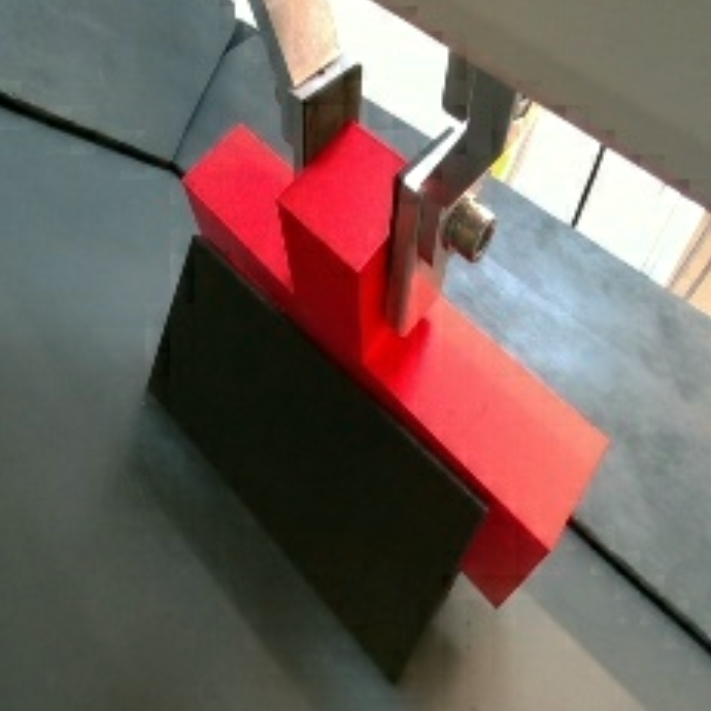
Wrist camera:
please estimate depth for the spot at 366,375
Answer in cm. Digits only.

14.3

In terms of distance to the camera, which is greater: the spot at 273,483 or the spot at 394,205?

spot at 273,483

How far back from the lens is the spot at 511,341? Answer in cm. Digits only.

39.2

Along the optical axis, what's the offset from the spot at 171,650 to the spot at 51,159? Answer in cm. Digits only.

20.9

What's the distance from my viewpoint to the spot at 35,517? Answer in cm. Digits only.

11.3

Estimate how far the spot at 366,375 lies from the spot at 511,341 in the physical scene. Answer in cm. Digits only.

27.7

